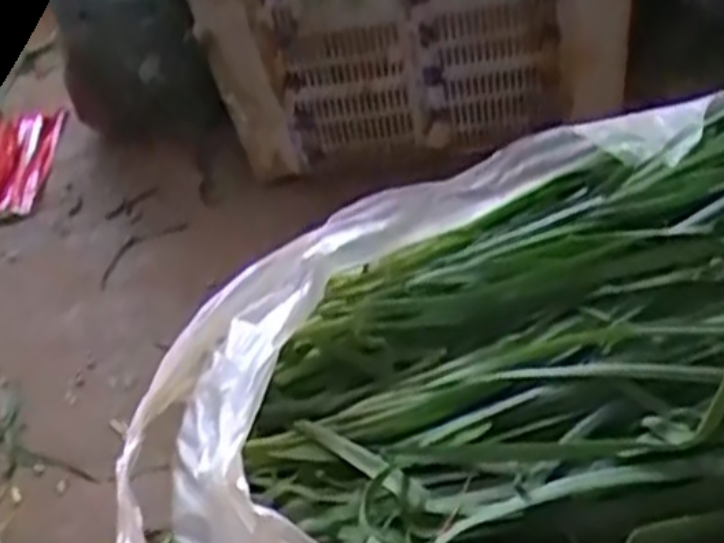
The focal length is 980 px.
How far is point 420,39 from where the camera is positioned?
129.6 cm

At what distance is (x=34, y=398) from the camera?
121.0cm

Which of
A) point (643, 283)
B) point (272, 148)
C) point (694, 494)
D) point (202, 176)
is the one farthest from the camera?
point (202, 176)

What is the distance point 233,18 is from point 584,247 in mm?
832

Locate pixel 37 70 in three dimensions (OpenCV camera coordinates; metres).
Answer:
(-0.641, -0.397, 1.954)

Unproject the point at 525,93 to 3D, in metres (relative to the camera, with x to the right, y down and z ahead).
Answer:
(0.229, -0.248, 1.372)

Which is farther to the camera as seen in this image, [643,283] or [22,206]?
[22,206]

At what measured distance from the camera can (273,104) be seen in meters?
1.370

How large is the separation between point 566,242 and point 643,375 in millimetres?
114

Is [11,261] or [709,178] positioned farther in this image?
[11,261]

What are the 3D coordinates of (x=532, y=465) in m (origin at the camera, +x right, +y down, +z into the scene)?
(0.087, 0.099, 0.501)

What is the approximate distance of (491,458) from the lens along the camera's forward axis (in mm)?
505

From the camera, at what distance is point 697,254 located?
0.537m

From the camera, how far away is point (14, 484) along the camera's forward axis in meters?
1.116

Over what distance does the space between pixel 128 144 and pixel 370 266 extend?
1017 millimetres

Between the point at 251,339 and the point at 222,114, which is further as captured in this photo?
the point at 222,114

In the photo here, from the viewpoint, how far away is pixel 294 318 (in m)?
0.575

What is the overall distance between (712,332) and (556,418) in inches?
3.62

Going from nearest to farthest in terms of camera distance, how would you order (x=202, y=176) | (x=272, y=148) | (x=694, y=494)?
1. (x=694, y=494)
2. (x=272, y=148)
3. (x=202, y=176)

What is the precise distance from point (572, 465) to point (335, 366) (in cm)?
16.7

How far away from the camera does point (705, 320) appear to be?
0.506 metres

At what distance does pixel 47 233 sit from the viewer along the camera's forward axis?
1482 millimetres

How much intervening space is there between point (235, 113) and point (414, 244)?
0.778m
